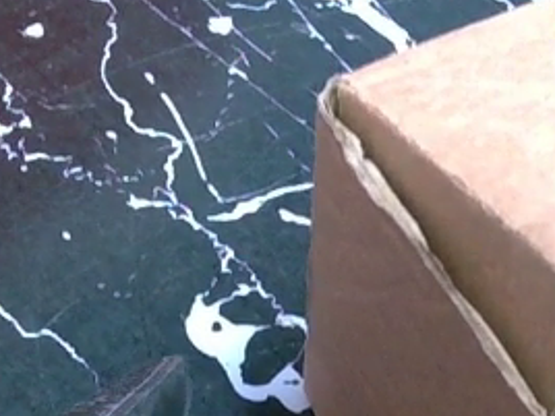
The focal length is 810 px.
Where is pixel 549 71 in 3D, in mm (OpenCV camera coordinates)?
(33, -17, 98)

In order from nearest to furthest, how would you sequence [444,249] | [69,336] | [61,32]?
[444,249]
[69,336]
[61,32]

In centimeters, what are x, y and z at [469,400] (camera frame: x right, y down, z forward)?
(2.3, 2.3, 9.5)

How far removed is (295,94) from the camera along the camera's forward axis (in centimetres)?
21.9

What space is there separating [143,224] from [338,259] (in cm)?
9.2

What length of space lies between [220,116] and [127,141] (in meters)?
0.024

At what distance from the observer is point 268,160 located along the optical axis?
0.208m

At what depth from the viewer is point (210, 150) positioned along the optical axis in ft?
0.685

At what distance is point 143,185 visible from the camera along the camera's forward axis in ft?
0.664

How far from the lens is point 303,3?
0.776 ft

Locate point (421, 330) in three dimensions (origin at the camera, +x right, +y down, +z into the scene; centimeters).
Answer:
(1.8, 1.5, 9.9)

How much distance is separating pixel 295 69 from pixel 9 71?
0.241 feet

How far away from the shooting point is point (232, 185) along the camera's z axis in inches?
8.01

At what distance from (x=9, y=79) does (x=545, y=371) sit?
0.174 m

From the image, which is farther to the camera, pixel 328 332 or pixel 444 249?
pixel 328 332

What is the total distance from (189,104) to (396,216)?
0.130m

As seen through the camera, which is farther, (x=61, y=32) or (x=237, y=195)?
(x=61, y=32)

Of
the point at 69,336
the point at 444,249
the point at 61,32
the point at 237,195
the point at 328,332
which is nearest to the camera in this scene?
the point at 444,249

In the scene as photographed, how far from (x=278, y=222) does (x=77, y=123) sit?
2.24 inches

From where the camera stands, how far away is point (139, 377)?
136 millimetres

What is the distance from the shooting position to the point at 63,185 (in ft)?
0.661

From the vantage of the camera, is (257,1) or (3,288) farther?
(257,1)

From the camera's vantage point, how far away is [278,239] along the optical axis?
19.6 cm
